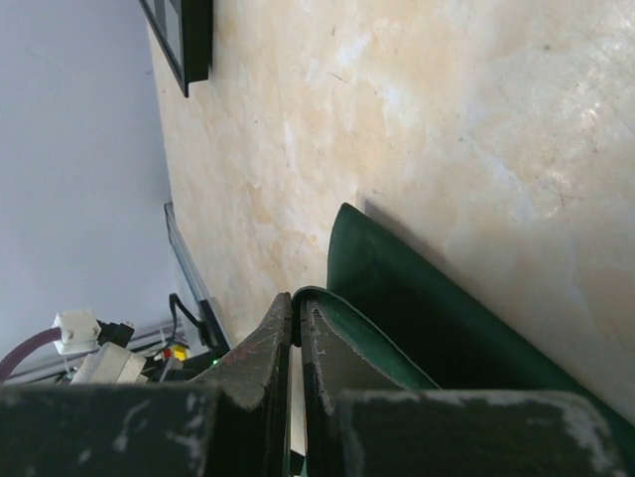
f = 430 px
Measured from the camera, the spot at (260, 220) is twenty-nine centimetres away.
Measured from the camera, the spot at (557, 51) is nine centimetres away.
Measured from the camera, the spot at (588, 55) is nine centimetres away.
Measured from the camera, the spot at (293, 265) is twenty-six centimetres away.
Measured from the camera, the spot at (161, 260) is seventy-six centimetres away.
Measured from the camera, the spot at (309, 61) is eighteen centimetres away.
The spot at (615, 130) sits eight centimetres from the camera.
